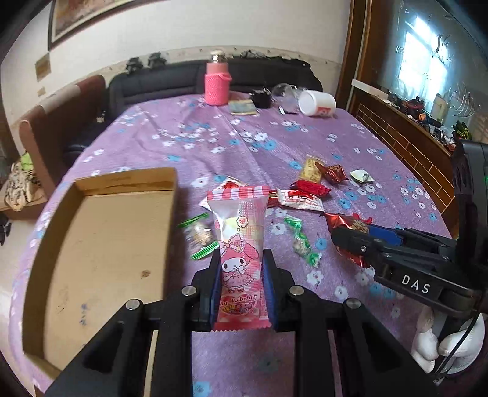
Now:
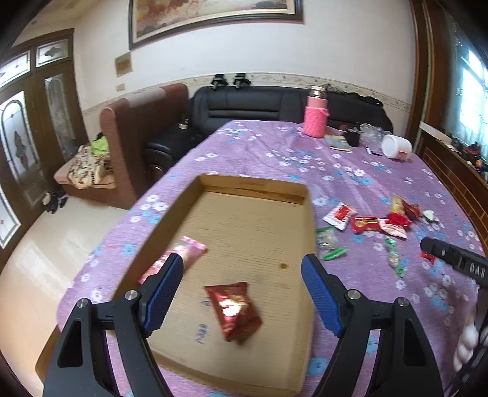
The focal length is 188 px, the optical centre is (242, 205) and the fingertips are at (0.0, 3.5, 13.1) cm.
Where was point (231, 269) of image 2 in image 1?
[97, 285]
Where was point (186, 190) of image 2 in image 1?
[63, 202]
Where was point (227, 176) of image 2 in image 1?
[97, 177]
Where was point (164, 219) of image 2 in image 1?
[45, 239]
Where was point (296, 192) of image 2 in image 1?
[162, 178]
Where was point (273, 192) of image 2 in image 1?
[141, 183]
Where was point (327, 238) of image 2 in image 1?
[194, 232]
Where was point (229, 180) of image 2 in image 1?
[98, 180]
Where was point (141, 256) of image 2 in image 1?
[33, 282]
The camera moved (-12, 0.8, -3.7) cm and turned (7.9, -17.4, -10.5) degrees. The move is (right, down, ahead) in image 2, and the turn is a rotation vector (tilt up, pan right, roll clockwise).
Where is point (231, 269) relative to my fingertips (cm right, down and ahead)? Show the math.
Match in image 1: (97, 285)
Lens distortion: too large to triangulate
Depth: about 23.0 cm
Right of the camera: about -1.4 cm
Down from the camera: about 8.2 cm
Offset = (right, down, depth) - fingertips = (-1.4, 8.2, 23.0) - (0.0, 3.5, 13.1) = (-1.4, 4.7, 9.9) cm
Between the fingers? no
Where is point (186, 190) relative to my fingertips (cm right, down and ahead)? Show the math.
Match in image 1: (63, 202)
Lens distortion: too large to triangulate
Depth: about 31.3 cm
Right of the camera: about -9.6 cm
Down from the camera: about -2.5 cm
Offset = (right, down, depth) - fingertips = (-9.6, -2.5, 31.3) - (0.0, 3.5, 13.1) = (-9.6, -6.0, 18.2) cm
Between the fingers? no
